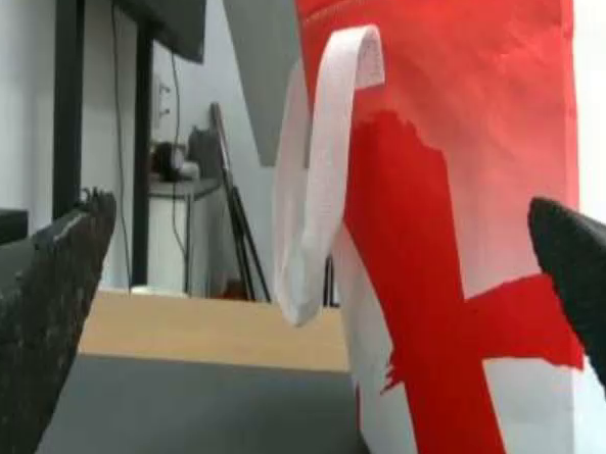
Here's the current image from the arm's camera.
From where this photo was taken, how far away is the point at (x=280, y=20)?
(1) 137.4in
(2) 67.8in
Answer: 2
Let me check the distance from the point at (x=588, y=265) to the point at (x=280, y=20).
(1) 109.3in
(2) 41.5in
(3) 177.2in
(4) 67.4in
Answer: 4
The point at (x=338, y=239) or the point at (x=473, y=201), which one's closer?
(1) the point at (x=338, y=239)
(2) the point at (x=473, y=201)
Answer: 2
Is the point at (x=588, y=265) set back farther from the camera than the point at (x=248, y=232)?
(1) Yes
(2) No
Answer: 2
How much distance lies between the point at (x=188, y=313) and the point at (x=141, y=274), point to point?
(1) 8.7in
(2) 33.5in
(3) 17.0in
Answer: 2
